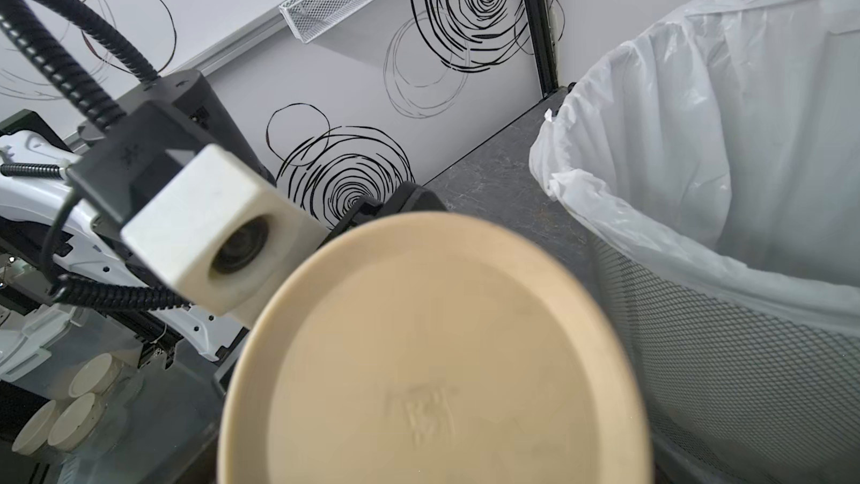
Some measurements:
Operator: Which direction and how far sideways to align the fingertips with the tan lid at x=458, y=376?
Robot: 0.3 inches right
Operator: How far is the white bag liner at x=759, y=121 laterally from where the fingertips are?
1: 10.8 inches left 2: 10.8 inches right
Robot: 2
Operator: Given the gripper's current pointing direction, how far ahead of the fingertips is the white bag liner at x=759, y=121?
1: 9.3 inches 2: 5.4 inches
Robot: 1
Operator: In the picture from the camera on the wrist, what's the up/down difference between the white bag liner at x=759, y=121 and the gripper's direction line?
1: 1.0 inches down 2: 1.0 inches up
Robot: 2
